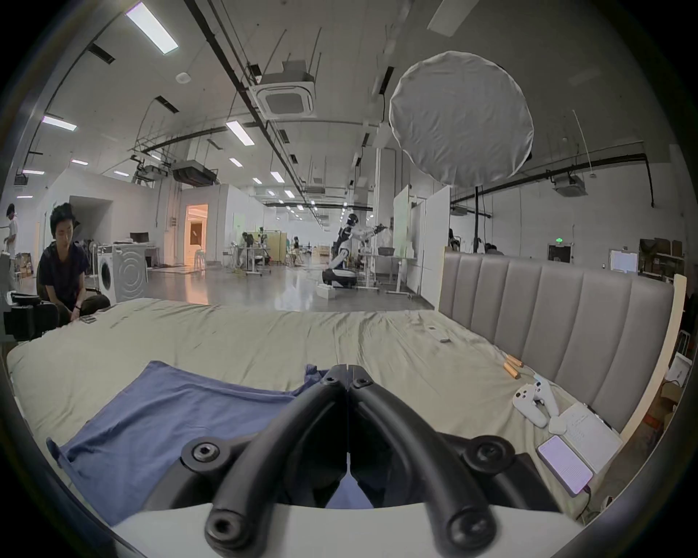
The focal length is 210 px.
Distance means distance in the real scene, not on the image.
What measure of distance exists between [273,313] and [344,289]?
10.370 ft

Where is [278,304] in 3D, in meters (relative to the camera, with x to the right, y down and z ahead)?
(-1.045, 0.380, 2.930)

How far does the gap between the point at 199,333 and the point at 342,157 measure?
763.5 centimetres

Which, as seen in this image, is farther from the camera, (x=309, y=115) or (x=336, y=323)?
(x=309, y=115)

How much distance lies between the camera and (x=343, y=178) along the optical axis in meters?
7.362

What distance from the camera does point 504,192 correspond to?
5.872 metres

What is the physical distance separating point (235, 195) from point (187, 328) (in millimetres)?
7374

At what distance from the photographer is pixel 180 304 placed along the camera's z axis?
3.008ft

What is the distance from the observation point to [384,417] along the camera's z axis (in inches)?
2.55

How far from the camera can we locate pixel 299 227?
712.0 centimetres

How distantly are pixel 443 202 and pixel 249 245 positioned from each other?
5.633 metres

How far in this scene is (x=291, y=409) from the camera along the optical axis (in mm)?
66

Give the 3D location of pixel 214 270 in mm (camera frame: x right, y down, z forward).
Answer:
(-4246, -291, 5630)

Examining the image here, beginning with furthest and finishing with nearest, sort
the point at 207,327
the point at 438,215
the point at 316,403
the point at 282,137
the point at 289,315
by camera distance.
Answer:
1. the point at 282,137
2. the point at 438,215
3. the point at 289,315
4. the point at 207,327
5. the point at 316,403

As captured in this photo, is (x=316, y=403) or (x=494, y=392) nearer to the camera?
(x=316, y=403)

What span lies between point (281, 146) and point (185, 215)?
426.8 centimetres

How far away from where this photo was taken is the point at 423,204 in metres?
3.497

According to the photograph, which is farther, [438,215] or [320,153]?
[320,153]

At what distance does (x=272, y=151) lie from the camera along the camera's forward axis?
604.2 cm

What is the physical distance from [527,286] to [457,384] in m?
0.408

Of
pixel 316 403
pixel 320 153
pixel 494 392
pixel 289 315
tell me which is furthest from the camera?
pixel 320 153

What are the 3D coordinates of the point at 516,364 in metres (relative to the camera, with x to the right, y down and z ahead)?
(0.550, 0.281, 0.494)

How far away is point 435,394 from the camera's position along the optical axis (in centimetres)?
43.0
